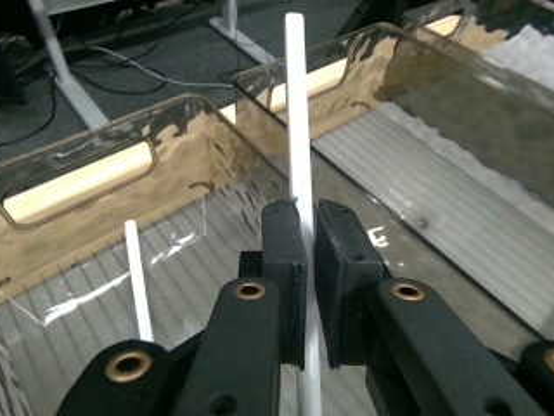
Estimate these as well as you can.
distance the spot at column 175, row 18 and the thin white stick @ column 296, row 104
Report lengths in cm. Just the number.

192.9

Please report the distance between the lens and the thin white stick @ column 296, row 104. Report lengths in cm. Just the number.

12.2

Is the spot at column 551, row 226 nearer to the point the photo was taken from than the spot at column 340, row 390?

no

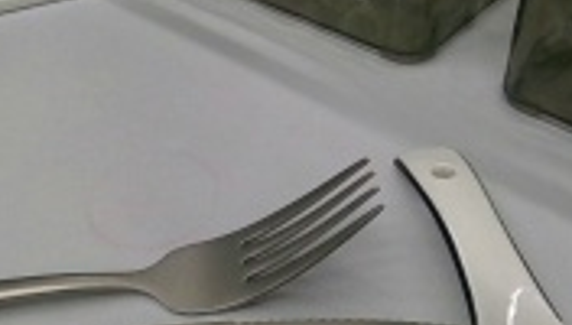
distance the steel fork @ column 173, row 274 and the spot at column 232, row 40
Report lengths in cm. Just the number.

10.6

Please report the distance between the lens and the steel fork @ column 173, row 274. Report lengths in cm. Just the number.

18.0

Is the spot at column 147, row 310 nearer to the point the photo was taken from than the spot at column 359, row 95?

yes

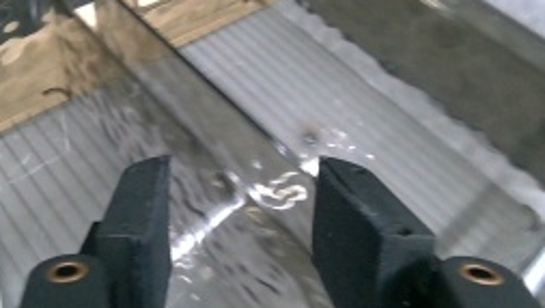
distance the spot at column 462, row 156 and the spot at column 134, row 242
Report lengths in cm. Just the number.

29.2

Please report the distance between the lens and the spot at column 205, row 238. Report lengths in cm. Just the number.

23.1

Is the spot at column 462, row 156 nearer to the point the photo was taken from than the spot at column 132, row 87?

no

